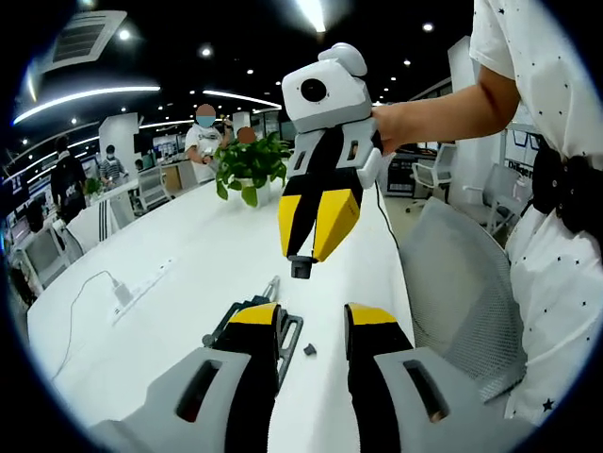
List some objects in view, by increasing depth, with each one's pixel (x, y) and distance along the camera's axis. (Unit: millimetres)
small dark plastic piece: [301, 266]; 124 mm
green potted plant: [250, 169]; 714 mm
grey mesh chair: [436, 174]; 1878 mm
grey mesh chair: [154, 193]; 2417 mm

